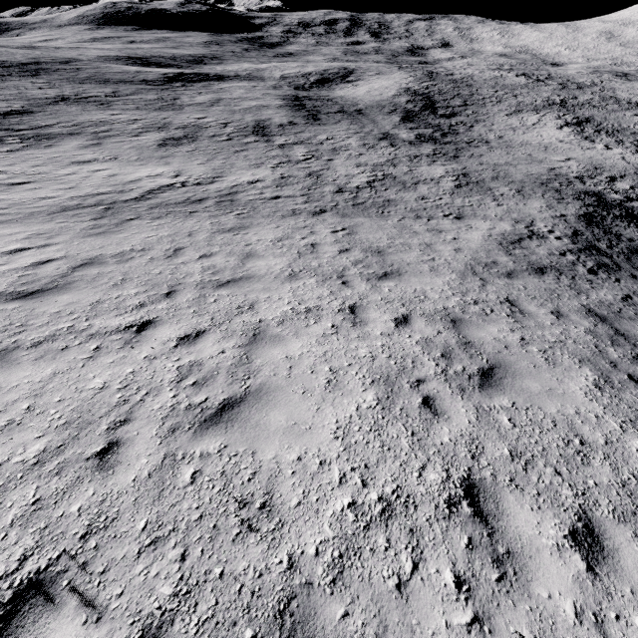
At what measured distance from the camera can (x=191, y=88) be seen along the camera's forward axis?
43250 millimetres

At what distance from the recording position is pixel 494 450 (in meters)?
3.96

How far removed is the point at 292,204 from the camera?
569 inches

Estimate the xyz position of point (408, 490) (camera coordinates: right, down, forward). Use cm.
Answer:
(95, 183, 340)

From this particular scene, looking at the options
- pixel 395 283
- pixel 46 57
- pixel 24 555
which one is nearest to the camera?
pixel 24 555

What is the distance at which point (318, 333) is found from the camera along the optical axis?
598cm

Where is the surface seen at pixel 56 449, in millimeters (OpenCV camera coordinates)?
(-3040, 1505, 3691)

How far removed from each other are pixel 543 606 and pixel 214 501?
3014 mm

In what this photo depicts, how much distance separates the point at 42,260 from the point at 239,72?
6472 centimetres

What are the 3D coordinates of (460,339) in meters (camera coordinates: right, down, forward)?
(2.72, 0.39, 6.16)

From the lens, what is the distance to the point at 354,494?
3.35 metres

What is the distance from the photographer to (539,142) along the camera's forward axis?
32.8 m

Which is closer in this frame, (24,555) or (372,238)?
(24,555)

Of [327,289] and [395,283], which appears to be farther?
[395,283]

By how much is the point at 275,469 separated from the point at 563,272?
37.9 ft

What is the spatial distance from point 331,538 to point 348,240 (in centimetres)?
931

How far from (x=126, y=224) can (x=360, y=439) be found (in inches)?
447

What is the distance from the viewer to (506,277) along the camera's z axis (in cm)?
951

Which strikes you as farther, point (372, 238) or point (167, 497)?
point (372, 238)

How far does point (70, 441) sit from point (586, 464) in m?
6.24

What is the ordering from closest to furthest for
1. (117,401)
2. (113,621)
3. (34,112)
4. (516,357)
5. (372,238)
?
(113,621), (117,401), (516,357), (372,238), (34,112)

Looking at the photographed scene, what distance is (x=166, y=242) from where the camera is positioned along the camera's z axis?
988 cm

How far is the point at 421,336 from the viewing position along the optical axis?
612 cm
